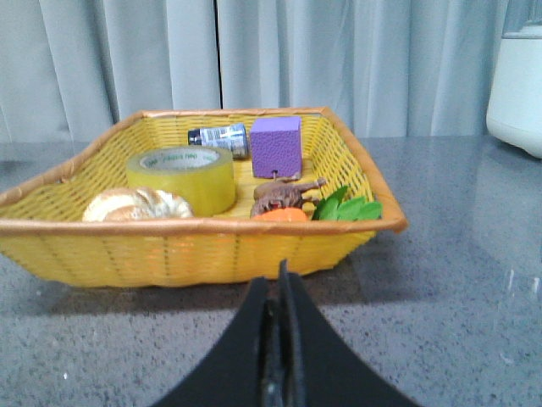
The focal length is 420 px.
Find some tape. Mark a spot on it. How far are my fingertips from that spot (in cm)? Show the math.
Where the fingertips would meet: pixel (279, 308), depth ≈ 11.7 cm
Tape: pixel (196, 173), depth ≈ 39.7 cm
Ahead = object depth − fingertip depth = 39.7 − 11.7 = 28.0 cm
Right of the fingertips ≈ -7.1 cm
Down from the fingertips ≈ -5.1 cm
Straight-line distance = √(ahead² + right² + down²) = √(28.0² + (-7.1)² + (-5.1)²) = 29.3 cm
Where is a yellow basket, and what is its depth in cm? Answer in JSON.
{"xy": [229, 248], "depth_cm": 27.1}
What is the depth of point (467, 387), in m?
0.222
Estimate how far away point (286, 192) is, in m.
0.383
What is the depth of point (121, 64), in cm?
72.5
